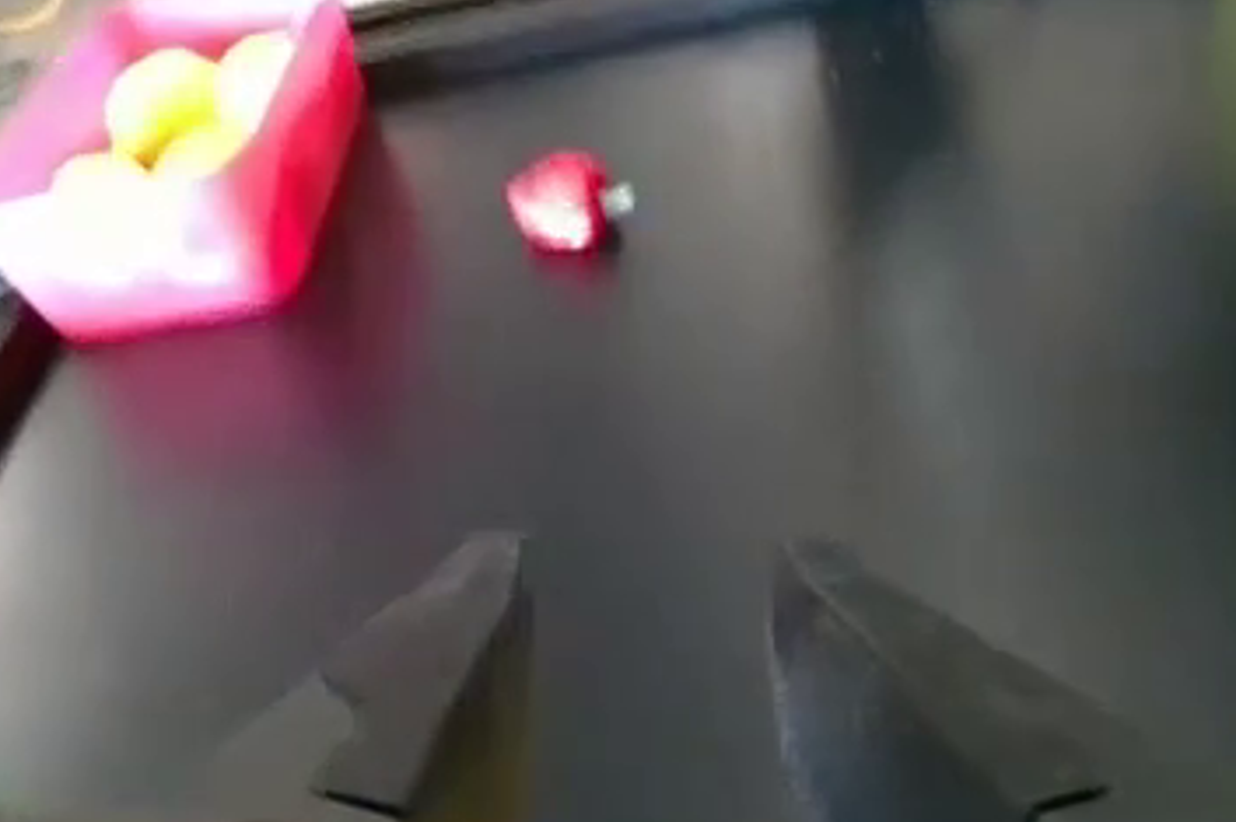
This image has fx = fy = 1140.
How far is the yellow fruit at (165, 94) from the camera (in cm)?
52.5
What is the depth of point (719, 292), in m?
0.381
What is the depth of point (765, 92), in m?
0.465
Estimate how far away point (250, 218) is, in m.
0.417
